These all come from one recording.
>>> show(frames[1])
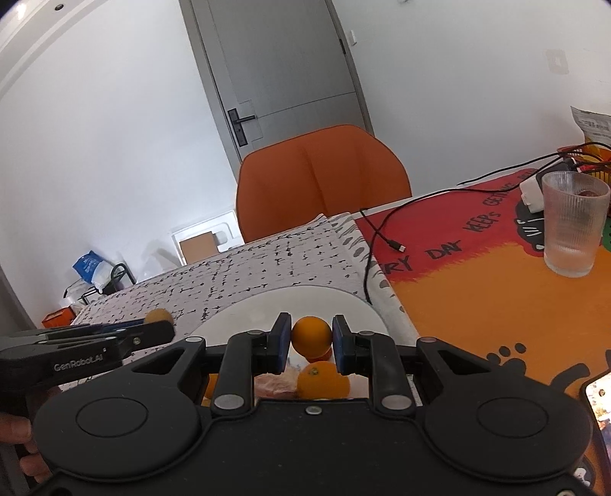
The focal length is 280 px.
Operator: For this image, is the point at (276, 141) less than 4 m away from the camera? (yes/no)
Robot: Yes.
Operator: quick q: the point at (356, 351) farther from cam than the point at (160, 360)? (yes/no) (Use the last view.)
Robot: Yes.
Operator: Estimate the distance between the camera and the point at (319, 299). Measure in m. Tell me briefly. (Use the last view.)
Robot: Estimated at 0.271 m.
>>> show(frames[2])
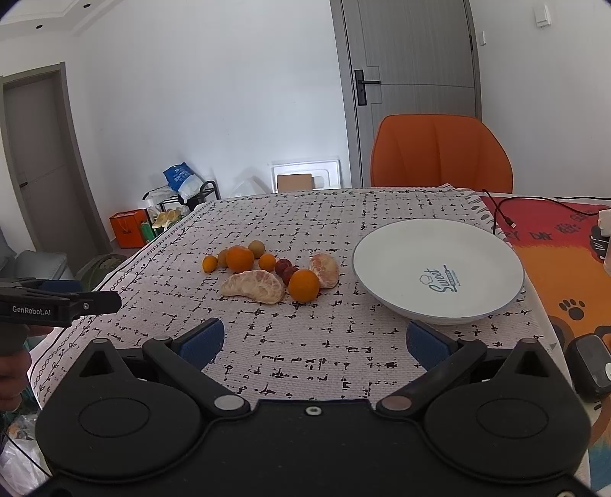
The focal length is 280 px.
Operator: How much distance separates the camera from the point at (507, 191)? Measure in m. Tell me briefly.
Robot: Looks like 0.729 m.
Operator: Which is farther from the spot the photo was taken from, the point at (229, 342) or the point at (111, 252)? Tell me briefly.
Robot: the point at (111, 252)
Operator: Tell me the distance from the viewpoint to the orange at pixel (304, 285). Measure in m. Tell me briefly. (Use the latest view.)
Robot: Somewhere near 0.318 m.
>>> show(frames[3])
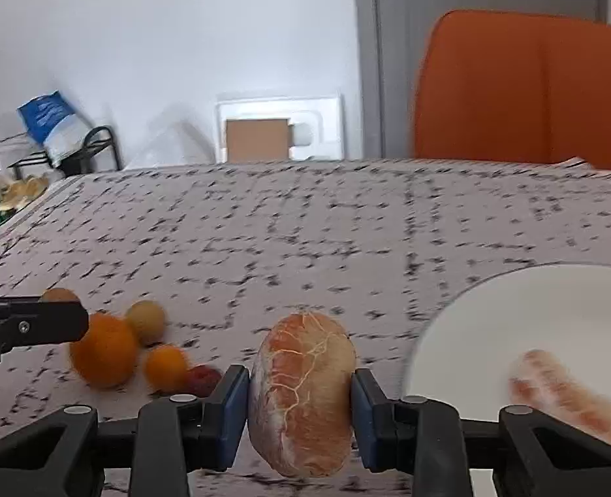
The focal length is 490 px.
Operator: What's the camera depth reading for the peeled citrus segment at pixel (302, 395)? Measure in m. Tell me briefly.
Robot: 0.123 m.
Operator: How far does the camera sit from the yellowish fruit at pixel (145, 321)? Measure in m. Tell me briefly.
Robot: 0.276 m from the camera.
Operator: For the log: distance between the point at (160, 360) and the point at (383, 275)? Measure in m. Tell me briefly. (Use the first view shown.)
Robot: roughly 0.267 m
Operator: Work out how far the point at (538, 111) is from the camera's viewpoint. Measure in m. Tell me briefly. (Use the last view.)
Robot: About 0.692 m.
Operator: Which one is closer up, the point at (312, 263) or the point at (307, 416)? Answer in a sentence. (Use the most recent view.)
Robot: It looks like the point at (307, 416) is nearer.
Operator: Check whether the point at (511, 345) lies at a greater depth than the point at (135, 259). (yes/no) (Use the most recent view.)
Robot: No.
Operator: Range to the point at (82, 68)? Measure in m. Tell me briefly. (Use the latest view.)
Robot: About 1.764 m from the camera.
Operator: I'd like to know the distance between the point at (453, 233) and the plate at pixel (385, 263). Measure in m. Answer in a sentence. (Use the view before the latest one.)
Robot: I get 0.112 m.
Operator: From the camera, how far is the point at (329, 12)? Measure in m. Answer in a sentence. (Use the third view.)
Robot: It's about 1.532 m away.
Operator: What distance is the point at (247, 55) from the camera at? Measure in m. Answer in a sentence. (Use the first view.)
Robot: It's about 1.345 m away.
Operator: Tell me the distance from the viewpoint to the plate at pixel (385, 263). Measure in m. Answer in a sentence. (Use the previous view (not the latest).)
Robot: It's roughly 0.354 m from the lens.
